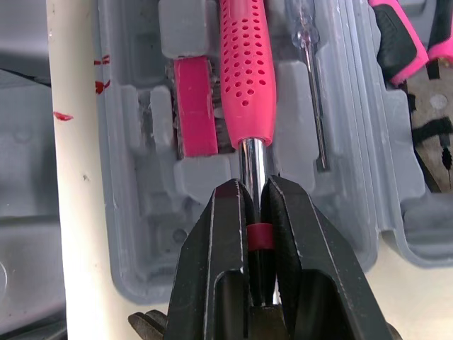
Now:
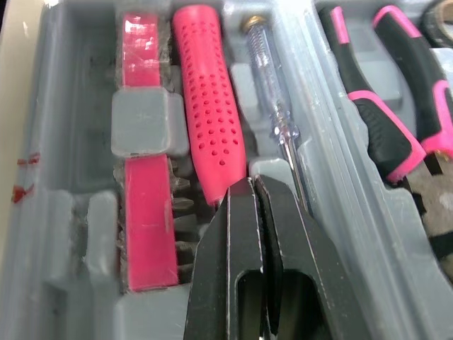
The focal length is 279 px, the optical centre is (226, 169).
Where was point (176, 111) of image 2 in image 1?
[214, 17]
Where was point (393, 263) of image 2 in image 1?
[378, 146]
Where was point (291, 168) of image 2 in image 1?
[309, 70]
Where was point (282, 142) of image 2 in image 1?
[302, 46]
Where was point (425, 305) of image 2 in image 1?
[395, 176]
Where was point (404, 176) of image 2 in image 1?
[404, 80]
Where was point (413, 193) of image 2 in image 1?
[409, 94]
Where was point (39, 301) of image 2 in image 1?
[125, 161]
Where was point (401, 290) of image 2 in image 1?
[380, 165]
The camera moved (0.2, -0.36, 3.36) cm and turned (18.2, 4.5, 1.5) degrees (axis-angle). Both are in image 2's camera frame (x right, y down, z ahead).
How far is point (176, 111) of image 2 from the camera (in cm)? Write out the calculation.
In image 1: (214, 17)
Lens distortion: small
With the camera's turn undone = (214, 17) rotated by (-18.2, -4.5, -1.5) degrees = (192, 118)
Disparity in x = 192 − 176 = 16 px
Pixels from centre = 192 − 226 = -34 px
Depth = (focal length × move right − pixels from centre × move ahead) / disparity = (279 × 0.2 − (-34) × 3.36) / 16 = (55.8 − (-114.24)) / 16 = 170.04 / 16 = 10.6 cm
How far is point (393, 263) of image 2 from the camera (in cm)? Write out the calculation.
In image 1: (378, 146)
Lens distortion: small
With the camera's turn undone = (378, 146) rotated by (-18.2, -4.5, -1.5) degrees = (354, 231)
Disparity in x = 354 − 393 = -39 px
Pixels from centre = 354 − 226 = 128 px
Depth = (focal length × move right − pixels from centre × move ahead) / disparity = (279 × 0.2 − 128 × 3.36) / (-39) = (55.8 − 430.08) / (-39) = -374.28 / (-39) = 9.6 cm
